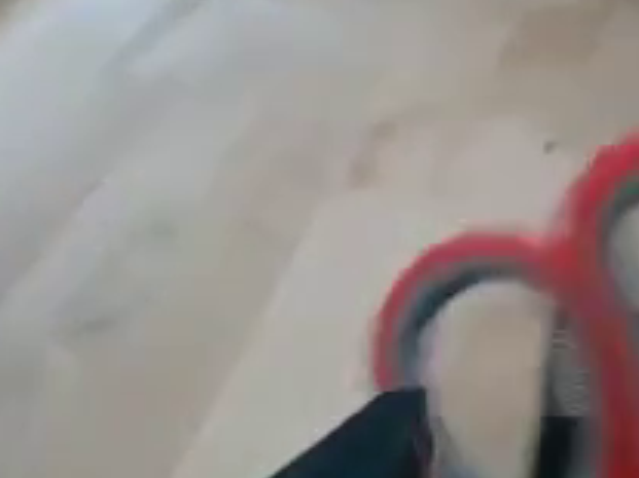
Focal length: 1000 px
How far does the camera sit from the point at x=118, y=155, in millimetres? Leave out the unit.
438
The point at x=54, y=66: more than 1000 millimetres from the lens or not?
No
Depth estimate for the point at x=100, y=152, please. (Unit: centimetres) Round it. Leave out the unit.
44
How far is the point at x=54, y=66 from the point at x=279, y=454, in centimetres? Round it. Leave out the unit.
28
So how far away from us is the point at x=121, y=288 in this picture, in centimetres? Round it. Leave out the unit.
37
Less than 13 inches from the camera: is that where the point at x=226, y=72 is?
No
